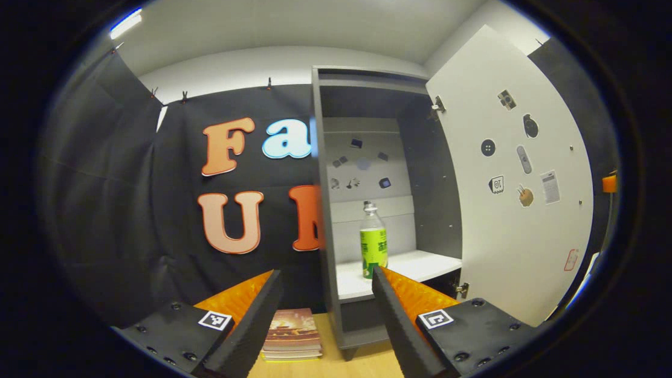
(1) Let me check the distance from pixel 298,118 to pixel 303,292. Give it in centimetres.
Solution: ~93.7 cm.
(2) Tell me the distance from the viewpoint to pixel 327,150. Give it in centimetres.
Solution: ~71.2 cm.
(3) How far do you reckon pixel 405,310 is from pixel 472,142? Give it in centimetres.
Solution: ~44.3 cm.
